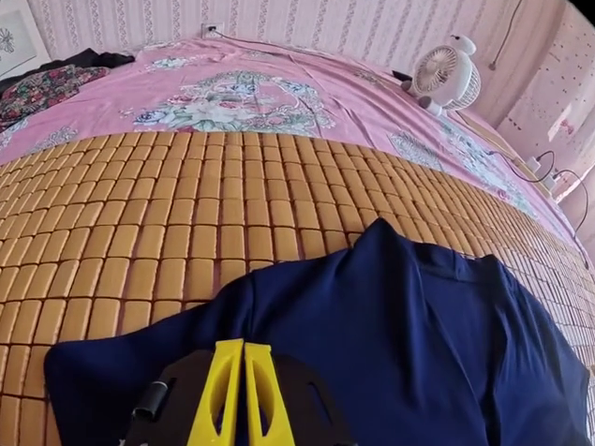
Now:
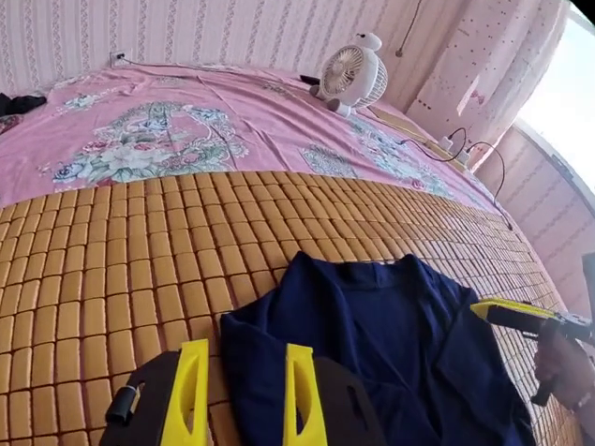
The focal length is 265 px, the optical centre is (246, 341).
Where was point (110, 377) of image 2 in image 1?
[152, 301]
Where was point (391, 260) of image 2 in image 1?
[471, 255]
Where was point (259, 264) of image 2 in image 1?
[333, 224]
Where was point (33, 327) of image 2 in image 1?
[86, 242]
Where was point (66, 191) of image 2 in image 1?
[146, 132]
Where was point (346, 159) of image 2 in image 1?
[434, 153]
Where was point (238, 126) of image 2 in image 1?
[327, 102]
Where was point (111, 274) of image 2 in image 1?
[177, 206]
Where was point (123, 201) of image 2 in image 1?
[201, 147]
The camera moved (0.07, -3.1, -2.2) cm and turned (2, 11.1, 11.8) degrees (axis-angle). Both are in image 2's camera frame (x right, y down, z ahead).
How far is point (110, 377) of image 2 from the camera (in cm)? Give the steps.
Match in image 1: (152, 301)
Lens distortion: too large to triangulate
Estimated depth ≈ 18.2 cm
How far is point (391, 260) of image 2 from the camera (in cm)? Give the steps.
Match in image 1: (471, 255)
Lens distortion: too large to triangulate
Estimated depth ≈ 29.9 cm
